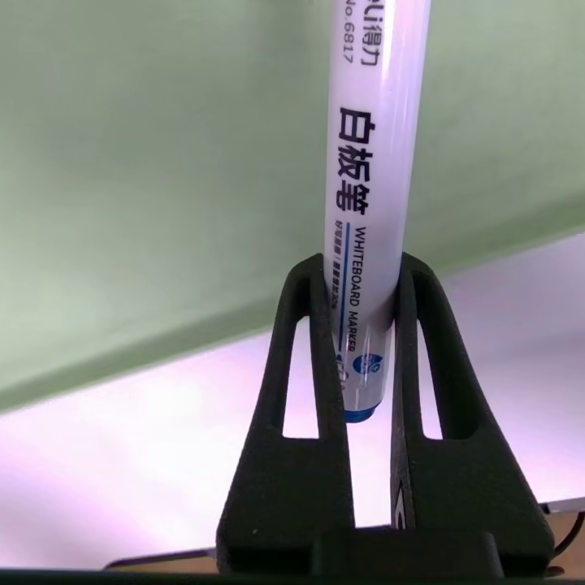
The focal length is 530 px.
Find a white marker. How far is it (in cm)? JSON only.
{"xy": [378, 25], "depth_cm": 8.8}
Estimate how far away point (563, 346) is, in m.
0.186
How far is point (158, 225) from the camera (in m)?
0.187
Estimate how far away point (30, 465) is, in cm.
29.8
